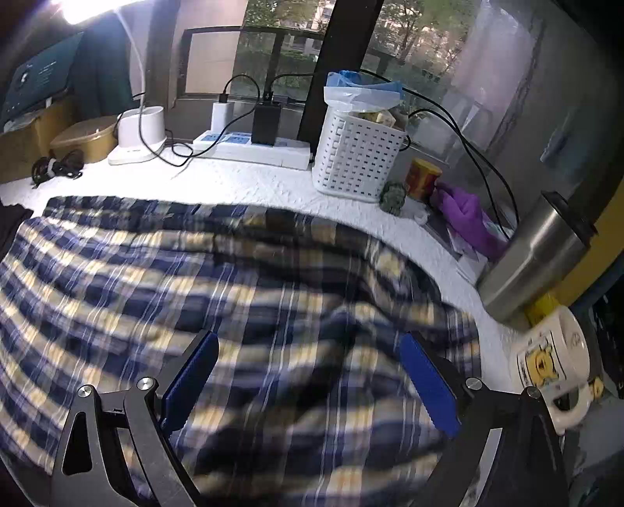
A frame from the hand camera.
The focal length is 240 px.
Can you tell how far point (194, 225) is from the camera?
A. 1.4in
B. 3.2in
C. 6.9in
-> C
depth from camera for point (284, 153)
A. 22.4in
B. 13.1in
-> B
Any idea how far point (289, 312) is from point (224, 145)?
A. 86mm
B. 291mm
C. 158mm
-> B
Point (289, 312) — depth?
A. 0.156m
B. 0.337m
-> A
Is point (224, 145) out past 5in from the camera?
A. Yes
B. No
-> A
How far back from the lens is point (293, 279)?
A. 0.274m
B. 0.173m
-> B
